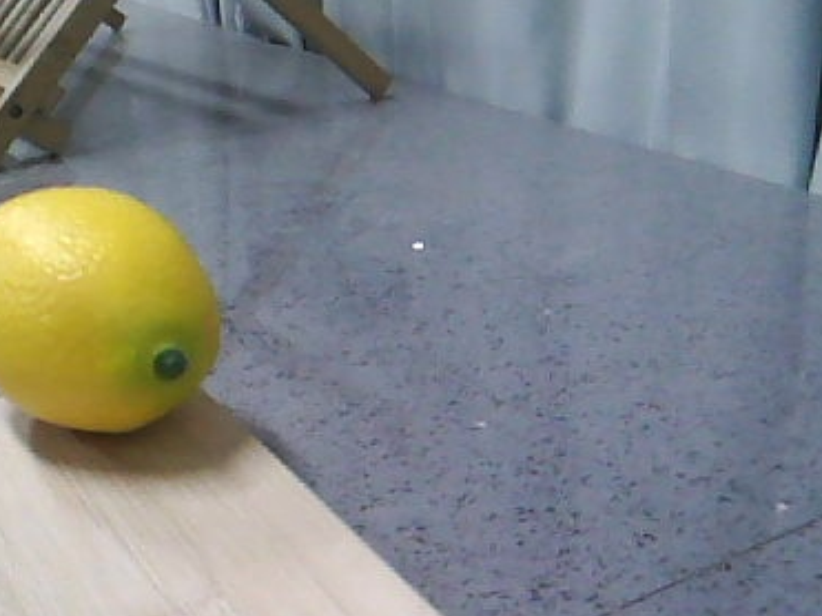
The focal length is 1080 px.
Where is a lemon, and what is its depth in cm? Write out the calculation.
Position in the image: (83, 300)
Opposite edges: (11, 198), (158, 418)
Span in the image = √((158 - 11)² + (418 - 198)²) = 265 px
True span ≈ 7.1 cm
Distance from the camera = focal length · true span / span in the image = 1080 · 7.1 / 265 = 28.9 cm
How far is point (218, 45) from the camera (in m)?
0.991
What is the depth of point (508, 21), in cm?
70.1
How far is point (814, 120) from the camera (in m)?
0.542
